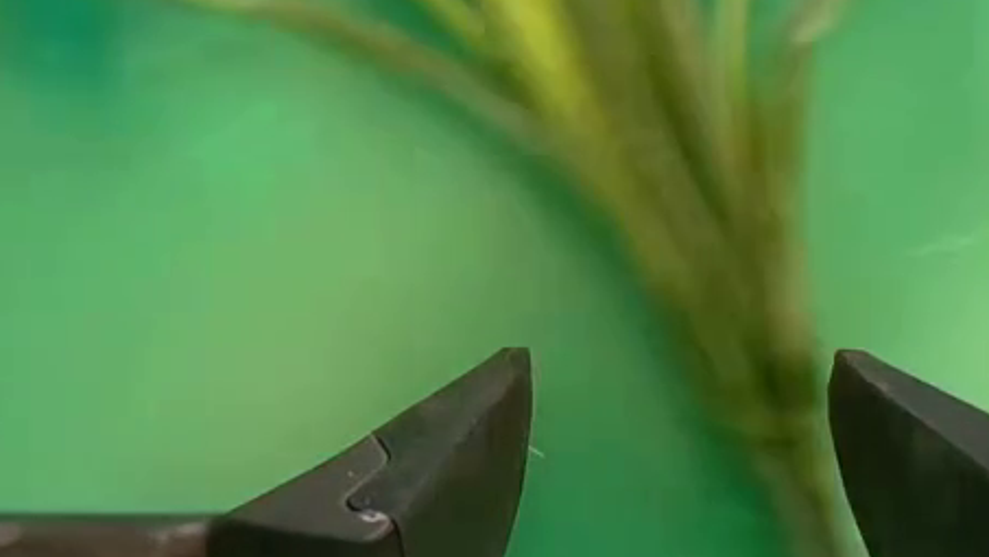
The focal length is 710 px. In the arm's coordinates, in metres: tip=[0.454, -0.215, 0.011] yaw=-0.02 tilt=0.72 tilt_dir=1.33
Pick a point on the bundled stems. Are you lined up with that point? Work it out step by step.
Bundled stems: at (732, 330)
Going straight down, the gripper lands at: (642, 393)
Offset right in the picture ≈ 0.014 m
Offset up in the picture ≈ 0.010 m
Picture right, in the arm's axes = (cos(yaw), sin(yaw)) = (cos(-0.02), sin(-0.02)) = (1.000, -0.020)
Picture up, in the arm's axes = (-sin(yaw), cos(yaw)) = (0.020, 1.000)
Move = offset right × picture right + offset up × picture up = 0.014 × (1.000, -0.020) + 0.010 × (0.020, 1.000) = (0.014, 0.010) m
New position = tip + move = (0.454, -0.215) + (0.014, 0.010) = (0.468, -0.205) m
Distance to move = √(0.014² + 0.010²) = 0.017 m
Lined up (within 0.02 m)? 0.017 < 0.02, so yes
